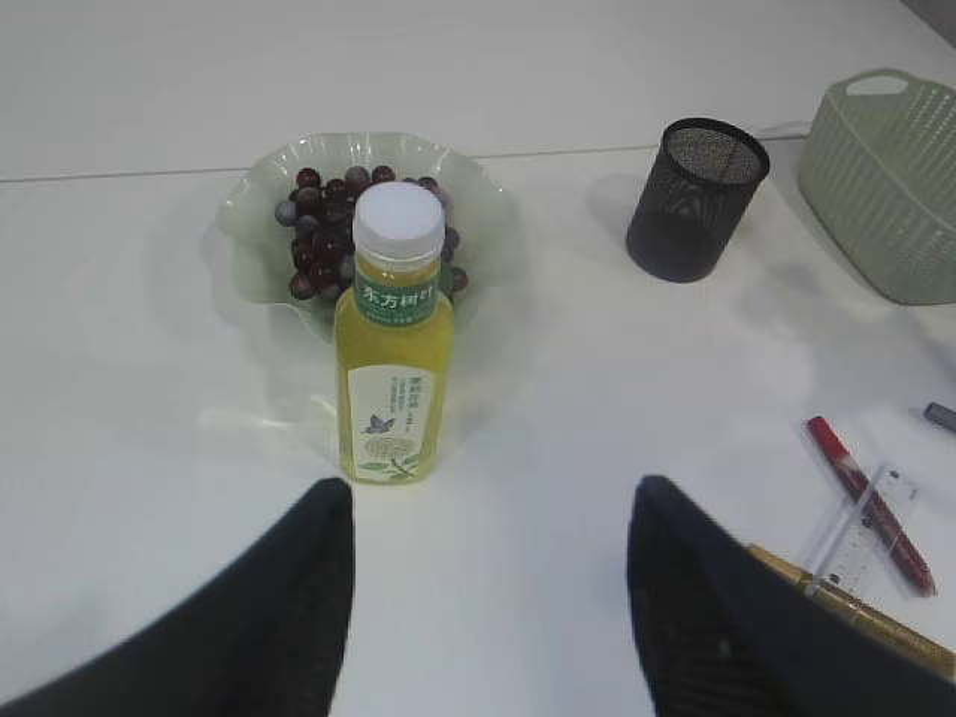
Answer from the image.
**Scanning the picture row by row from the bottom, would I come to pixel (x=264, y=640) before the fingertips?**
yes

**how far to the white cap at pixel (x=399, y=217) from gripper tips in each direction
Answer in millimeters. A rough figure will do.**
38 to the left; 5 up; 216 forward

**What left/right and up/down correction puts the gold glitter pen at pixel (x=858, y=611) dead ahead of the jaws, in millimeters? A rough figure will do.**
220 to the right; 237 down

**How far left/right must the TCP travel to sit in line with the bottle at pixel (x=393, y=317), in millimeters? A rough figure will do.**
45 to the left

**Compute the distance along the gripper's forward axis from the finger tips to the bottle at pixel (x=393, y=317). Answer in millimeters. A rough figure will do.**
227

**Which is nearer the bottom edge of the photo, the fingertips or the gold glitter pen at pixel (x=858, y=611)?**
the gold glitter pen at pixel (x=858, y=611)

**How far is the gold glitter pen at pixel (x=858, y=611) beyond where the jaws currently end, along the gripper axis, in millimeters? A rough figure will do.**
250

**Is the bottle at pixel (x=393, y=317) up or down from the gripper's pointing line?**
down

